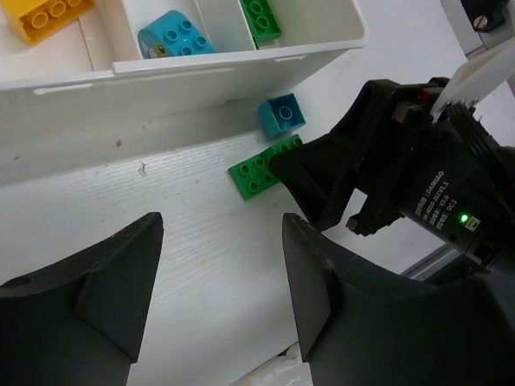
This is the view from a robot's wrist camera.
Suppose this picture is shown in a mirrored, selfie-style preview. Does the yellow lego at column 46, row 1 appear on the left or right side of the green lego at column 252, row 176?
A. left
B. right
B
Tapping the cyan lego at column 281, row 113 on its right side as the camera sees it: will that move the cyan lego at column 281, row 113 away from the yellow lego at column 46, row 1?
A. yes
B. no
B
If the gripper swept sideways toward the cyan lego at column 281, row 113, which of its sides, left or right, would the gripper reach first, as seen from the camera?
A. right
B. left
B
